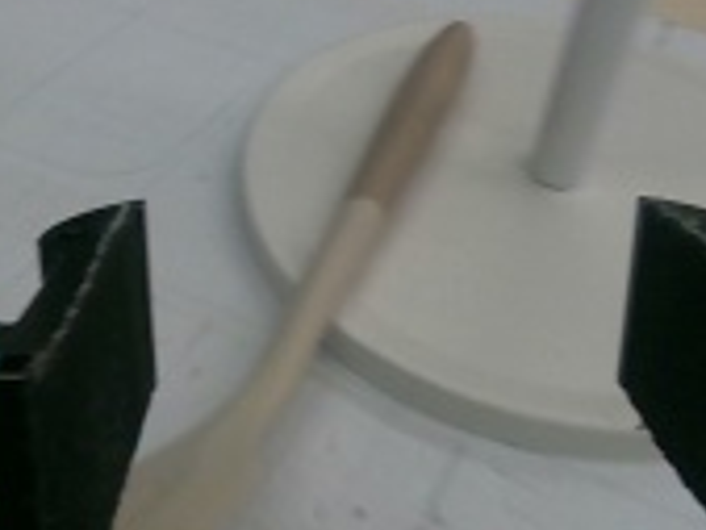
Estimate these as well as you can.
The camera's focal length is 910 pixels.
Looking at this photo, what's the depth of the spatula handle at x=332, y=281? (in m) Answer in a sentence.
I'd say 0.252 m.
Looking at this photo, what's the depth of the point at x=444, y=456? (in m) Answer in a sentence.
I'd say 0.230 m.
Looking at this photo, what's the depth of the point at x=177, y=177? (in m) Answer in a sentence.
I'd say 0.299 m.
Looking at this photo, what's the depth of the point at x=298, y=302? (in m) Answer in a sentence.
I'd say 0.249 m.
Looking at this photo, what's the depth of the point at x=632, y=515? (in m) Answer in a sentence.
I'd say 0.224 m.
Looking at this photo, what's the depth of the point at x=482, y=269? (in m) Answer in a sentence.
I'd say 0.264 m.
